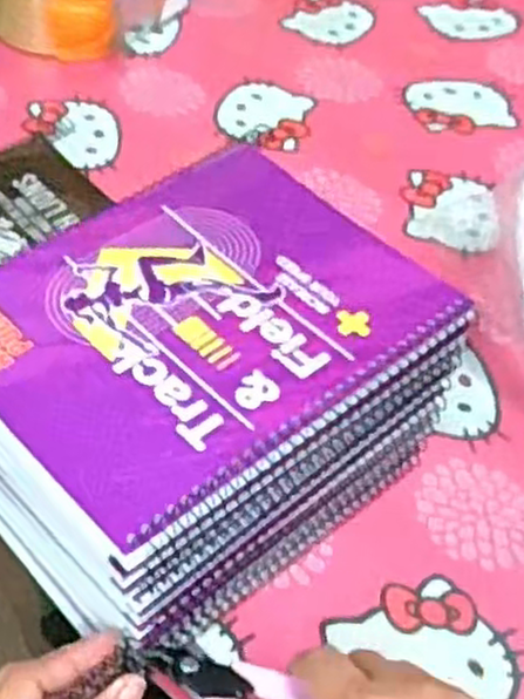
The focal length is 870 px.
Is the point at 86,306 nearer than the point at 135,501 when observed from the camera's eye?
No

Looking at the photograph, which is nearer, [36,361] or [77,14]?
[36,361]

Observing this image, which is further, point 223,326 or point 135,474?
point 223,326

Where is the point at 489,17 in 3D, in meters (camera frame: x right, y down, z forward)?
(0.193, -0.285, 0.823)

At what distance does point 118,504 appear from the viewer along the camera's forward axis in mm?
308

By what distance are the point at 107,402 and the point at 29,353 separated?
41mm

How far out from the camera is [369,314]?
1.276ft

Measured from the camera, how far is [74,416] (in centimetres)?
33.4

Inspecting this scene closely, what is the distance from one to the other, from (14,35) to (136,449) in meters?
0.493

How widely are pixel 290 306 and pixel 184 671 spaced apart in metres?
0.161

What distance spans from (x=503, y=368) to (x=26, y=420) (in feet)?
1.026

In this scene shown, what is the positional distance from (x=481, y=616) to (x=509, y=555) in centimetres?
4.1

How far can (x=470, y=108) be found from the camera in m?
0.719

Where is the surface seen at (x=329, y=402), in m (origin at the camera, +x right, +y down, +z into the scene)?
(0.026, 0.022, 0.352)

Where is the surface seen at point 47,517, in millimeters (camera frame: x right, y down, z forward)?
(-91, 71, 356)

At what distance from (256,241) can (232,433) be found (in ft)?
0.369

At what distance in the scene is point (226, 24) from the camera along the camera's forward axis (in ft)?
2.542

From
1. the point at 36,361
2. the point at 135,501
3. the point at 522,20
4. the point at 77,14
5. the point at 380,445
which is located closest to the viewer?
the point at 135,501

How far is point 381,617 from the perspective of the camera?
0.416 meters

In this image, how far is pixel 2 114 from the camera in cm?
65.5

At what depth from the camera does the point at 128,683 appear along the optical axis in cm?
33.7

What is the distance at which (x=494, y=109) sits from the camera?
718mm

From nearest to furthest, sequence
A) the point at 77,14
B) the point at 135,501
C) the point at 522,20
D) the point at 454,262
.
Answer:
the point at 135,501, the point at 454,262, the point at 77,14, the point at 522,20
